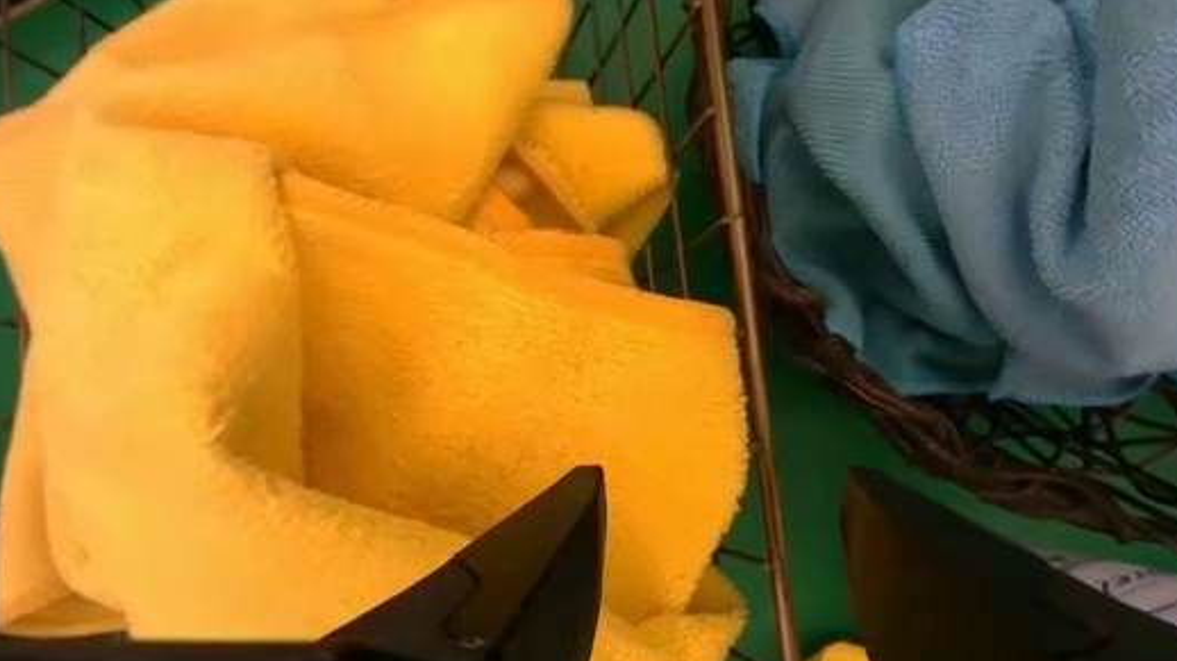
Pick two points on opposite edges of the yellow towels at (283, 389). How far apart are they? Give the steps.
True size ≈ 18.1 cm
Edges: (17, 419), (736, 340)
Apparent size = √((736 − 17)² + (419 − 340)²) = 723 px
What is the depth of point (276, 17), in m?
0.210
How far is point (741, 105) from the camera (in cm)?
23.7
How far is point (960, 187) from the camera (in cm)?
19.9
